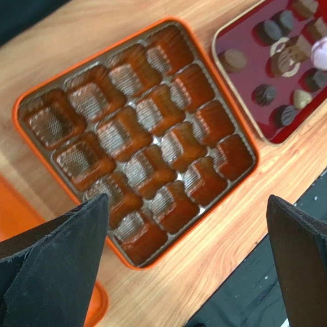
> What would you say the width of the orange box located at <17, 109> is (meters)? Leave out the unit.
0.185
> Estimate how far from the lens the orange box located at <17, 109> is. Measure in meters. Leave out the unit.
0.224
